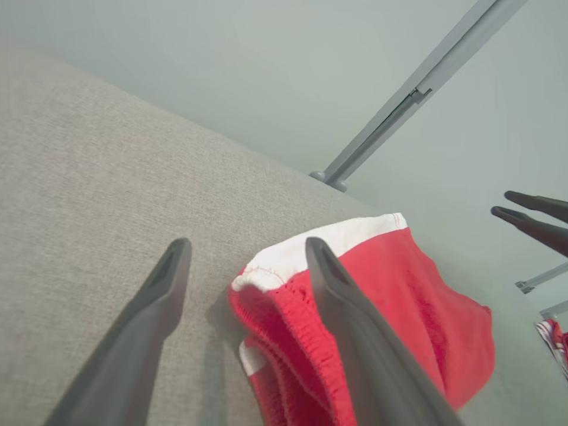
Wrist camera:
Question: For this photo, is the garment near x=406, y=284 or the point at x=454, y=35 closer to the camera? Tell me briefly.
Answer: It looks like the garment near x=406, y=284 is nearer.

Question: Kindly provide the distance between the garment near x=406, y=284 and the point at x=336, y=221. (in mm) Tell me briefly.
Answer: roughly 93 millimetres

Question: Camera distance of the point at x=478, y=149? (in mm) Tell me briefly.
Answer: Maybe 722 millimetres.

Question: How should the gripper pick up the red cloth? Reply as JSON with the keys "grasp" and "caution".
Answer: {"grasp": "pinch a raised fold of the fabric between the fingers", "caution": "lift slowly so the cloth does not slip or snag"}

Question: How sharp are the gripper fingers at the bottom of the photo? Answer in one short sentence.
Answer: The gripper fingers in the foreground look soft and blurry.

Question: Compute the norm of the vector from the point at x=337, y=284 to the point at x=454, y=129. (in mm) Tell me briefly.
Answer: About 724 millimetres.

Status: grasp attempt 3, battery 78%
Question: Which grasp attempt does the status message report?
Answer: Attempt 3

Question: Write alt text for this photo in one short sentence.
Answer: A gripper reaches toward a red and white cloth on a grey surface.

